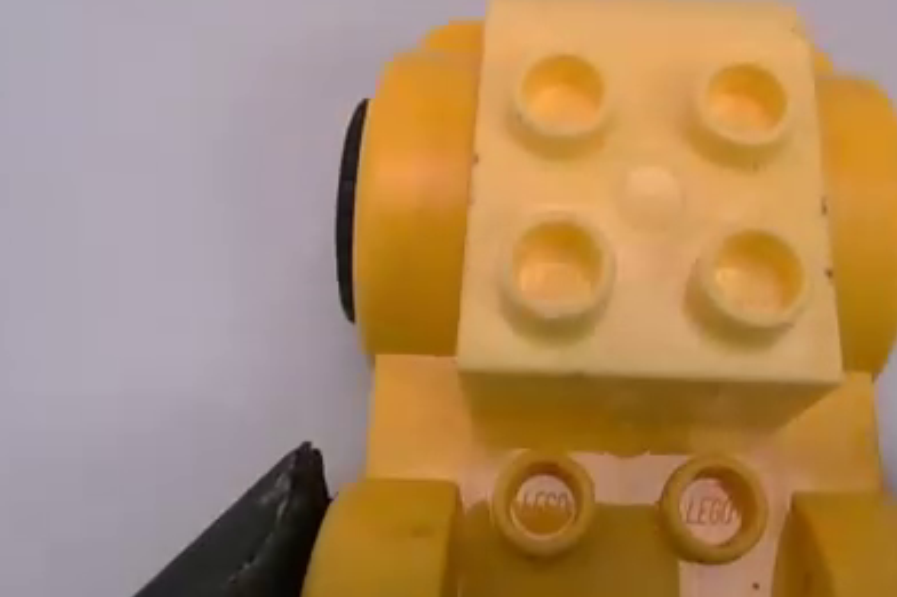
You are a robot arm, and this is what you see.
Q: What planar move lines the claw up with the pale yellow brick at x=651, y=197, no forward motion? (in cm) Answer in JSON. Positive means right and up.
A: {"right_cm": 0.6, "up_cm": 3.9}
